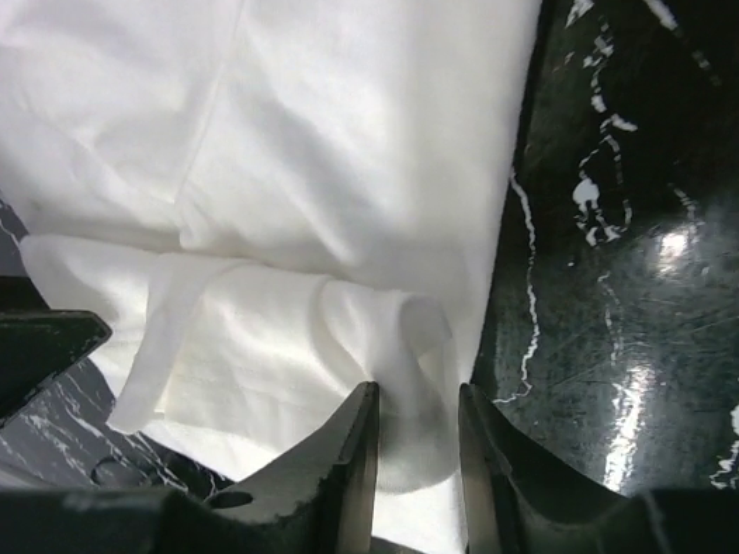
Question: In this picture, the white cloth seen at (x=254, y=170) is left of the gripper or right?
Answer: Left

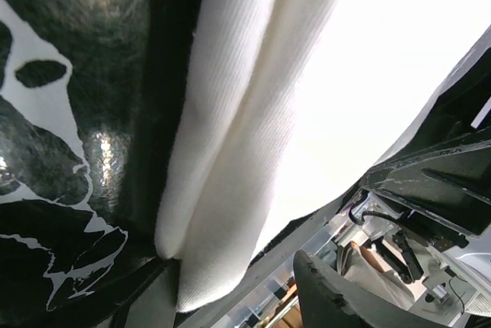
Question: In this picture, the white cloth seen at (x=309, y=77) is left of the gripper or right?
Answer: Right

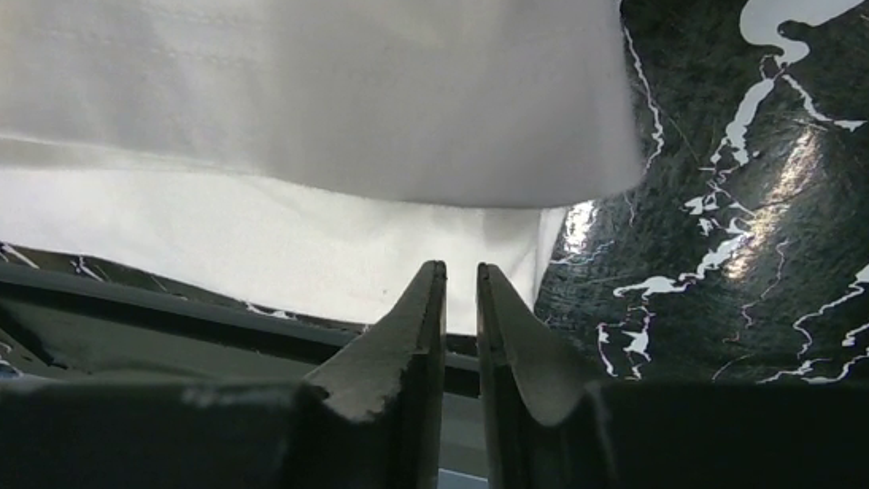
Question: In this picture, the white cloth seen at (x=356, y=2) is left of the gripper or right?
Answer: Left

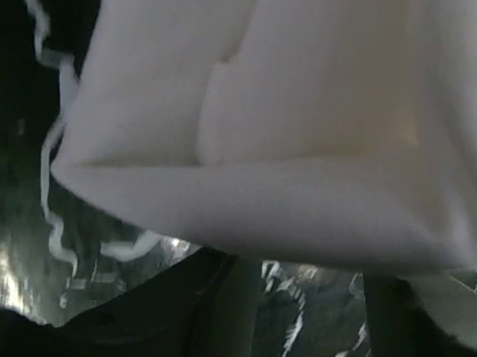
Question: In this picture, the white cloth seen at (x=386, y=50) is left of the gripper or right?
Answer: Right

